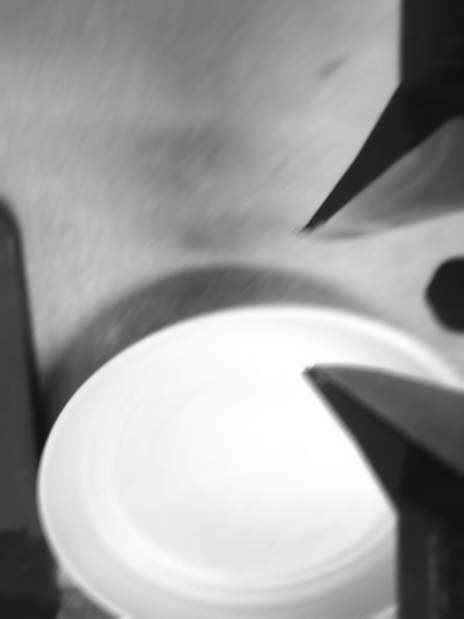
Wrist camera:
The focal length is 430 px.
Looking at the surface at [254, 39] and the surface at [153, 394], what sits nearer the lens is the surface at [254, 39].
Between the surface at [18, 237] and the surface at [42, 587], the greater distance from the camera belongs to the surface at [42, 587].
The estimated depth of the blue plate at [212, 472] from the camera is 22 centimeters.
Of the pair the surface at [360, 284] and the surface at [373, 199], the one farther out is the surface at [360, 284].
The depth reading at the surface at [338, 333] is 19 centimeters.
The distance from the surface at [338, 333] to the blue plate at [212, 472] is 10 centimeters.
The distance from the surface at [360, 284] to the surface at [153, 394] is 10 centimeters.
